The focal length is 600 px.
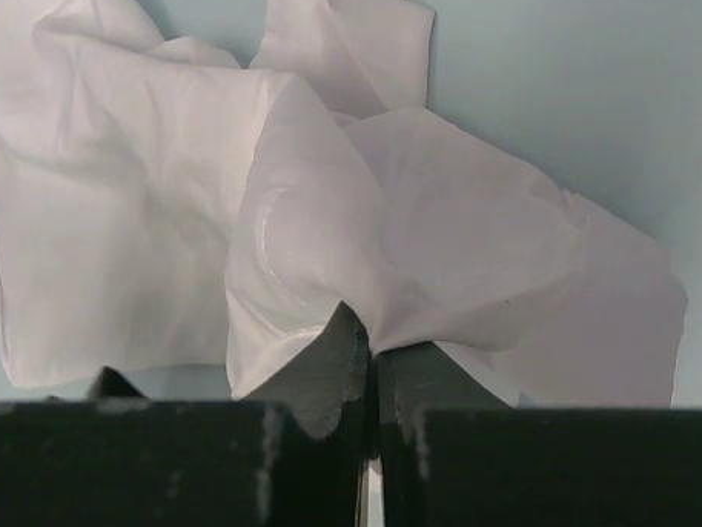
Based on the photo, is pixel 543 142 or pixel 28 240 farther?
pixel 28 240

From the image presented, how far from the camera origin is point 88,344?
50.7 cm

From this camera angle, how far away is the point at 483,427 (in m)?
0.034

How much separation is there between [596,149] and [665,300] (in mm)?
88

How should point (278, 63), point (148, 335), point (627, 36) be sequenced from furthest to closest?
point (148, 335), point (278, 63), point (627, 36)

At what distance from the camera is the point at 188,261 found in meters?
0.454

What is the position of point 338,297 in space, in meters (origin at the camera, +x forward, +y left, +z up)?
(0.122, 0.002, -0.007)

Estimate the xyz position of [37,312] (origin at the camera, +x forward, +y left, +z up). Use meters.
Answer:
(0.542, 0.275, -0.043)

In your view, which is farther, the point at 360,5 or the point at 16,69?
the point at 16,69

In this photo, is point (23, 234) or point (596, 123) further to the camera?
point (23, 234)

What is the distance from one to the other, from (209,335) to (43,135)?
0.265 m

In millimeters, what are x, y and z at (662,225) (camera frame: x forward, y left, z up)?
(302, -162, 20)

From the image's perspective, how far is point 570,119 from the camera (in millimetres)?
326

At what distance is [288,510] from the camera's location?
0.042 m

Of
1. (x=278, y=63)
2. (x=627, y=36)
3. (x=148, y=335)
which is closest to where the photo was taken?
(x=627, y=36)

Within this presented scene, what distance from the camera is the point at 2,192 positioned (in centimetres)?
57.6

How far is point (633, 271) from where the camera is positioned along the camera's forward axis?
0.287 metres

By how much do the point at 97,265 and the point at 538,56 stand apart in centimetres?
37.9

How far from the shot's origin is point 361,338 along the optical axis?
10.7cm

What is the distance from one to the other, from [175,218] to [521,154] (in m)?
0.258

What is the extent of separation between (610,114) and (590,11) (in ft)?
0.201

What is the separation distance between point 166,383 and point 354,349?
1.298ft

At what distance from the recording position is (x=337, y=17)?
36.7cm
